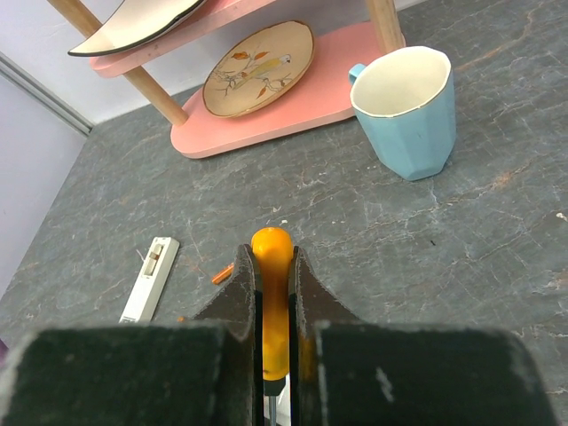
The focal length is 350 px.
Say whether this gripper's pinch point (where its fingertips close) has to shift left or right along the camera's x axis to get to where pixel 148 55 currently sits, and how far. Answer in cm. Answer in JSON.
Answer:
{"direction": "left", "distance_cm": 15.0}

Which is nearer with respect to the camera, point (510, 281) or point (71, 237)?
point (510, 281)

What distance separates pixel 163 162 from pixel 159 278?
0.246 meters

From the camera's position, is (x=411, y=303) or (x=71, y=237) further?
(x=71, y=237)

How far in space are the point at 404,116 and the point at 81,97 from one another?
2.737 feet

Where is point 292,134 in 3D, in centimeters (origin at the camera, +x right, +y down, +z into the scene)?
(1.4, -11.2, 49.3)

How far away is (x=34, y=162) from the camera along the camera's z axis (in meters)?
0.799

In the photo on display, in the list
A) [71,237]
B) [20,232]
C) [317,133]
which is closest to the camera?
[317,133]

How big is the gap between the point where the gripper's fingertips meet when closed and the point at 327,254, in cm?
22.8

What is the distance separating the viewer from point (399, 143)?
300 mm

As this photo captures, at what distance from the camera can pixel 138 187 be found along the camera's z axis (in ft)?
2.025

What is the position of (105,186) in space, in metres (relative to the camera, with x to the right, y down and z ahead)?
(-0.350, -0.053, 0.680)

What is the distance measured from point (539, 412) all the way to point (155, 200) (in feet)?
1.939

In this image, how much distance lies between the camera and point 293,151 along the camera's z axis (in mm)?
475

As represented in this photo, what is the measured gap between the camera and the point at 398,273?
32.3cm

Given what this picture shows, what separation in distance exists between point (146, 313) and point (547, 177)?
17.86 inches

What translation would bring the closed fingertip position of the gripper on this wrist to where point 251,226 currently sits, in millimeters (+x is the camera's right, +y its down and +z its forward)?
(-37, -1, 292)

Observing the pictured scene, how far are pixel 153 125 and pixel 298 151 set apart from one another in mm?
390

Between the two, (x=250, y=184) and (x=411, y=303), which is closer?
(x=411, y=303)

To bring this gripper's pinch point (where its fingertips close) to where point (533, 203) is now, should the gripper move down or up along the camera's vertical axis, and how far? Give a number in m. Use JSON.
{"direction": "up", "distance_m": 0.027}

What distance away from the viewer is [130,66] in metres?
0.408

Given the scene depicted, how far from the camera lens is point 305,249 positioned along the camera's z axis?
0.385 m

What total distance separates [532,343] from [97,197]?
2.299 feet

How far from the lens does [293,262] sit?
0.133 m

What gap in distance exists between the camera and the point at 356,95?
1.018ft

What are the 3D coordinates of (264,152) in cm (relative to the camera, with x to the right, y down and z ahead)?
(-2.5, -8.8, 50.2)

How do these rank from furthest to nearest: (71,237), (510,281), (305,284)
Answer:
1. (71,237)
2. (510,281)
3. (305,284)
